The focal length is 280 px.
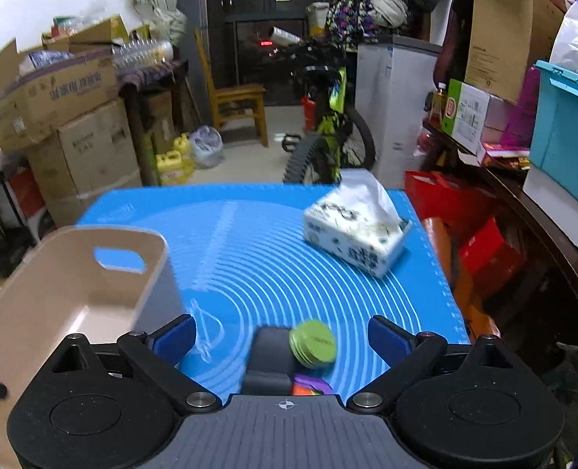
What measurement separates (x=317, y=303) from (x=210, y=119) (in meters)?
1.919

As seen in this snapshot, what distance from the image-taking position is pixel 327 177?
0.811 meters

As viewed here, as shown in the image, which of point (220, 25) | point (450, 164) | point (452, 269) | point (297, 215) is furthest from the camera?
point (220, 25)

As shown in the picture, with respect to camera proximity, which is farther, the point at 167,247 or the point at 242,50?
the point at 242,50

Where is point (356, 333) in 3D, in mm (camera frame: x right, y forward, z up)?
(75, 295, -109)

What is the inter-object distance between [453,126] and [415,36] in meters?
1.249

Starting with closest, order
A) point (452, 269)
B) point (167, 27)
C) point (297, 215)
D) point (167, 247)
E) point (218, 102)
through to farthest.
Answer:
point (167, 247) < point (297, 215) < point (452, 269) < point (167, 27) < point (218, 102)

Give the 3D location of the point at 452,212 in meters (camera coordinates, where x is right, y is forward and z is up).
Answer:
(0.572, 0.874, 0.085)

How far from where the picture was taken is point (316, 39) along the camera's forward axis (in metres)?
1.015

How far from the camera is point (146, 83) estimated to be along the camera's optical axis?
39.38 inches

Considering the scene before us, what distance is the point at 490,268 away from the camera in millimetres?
638

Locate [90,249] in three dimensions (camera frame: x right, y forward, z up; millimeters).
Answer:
(-240, 281, -13)

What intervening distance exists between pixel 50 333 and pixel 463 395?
1.345 ft

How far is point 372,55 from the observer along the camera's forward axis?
1.262m

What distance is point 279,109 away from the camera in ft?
9.403

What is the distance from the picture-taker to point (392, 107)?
118.7 cm

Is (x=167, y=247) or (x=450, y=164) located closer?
(x=167, y=247)

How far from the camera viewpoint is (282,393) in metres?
0.209

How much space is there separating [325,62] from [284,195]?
3.086 ft

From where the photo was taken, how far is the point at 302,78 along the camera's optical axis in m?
0.717

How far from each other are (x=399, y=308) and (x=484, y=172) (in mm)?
626

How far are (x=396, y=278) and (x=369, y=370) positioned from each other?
145mm

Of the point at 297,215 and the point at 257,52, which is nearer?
the point at 297,215
